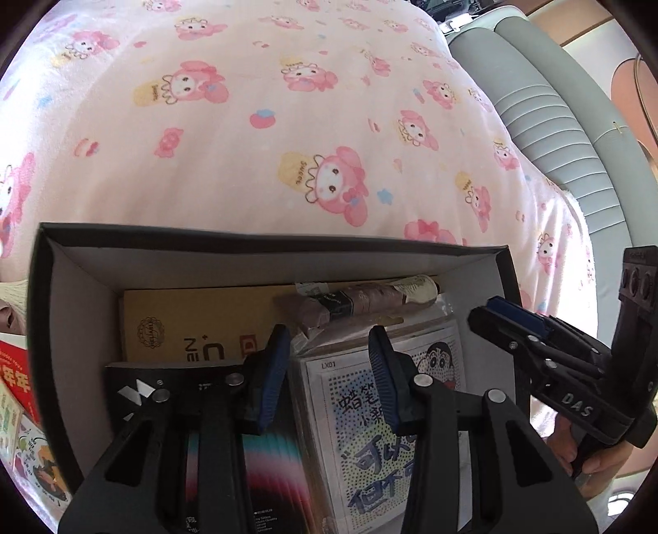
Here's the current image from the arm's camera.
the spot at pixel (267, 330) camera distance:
5.9 in
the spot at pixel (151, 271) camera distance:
3.6 in
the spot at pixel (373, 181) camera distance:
9.5 in
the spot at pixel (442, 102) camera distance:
14.1 in
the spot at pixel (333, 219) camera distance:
8.2 in
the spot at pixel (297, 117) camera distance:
8.7 in
